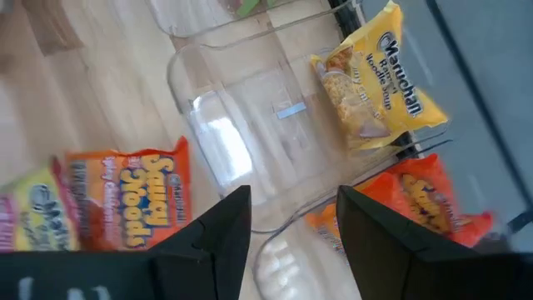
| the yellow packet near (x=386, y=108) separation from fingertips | 0.23 metres |
